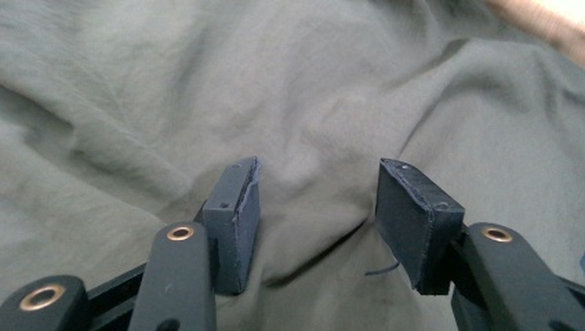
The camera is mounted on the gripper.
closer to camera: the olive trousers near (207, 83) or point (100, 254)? point (100, 254)
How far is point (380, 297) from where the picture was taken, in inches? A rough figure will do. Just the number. 4
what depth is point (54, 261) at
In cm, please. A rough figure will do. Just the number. 9
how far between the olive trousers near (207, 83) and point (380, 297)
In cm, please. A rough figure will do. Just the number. 11
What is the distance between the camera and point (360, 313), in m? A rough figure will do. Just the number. 0.10
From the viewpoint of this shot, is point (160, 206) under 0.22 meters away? Yes
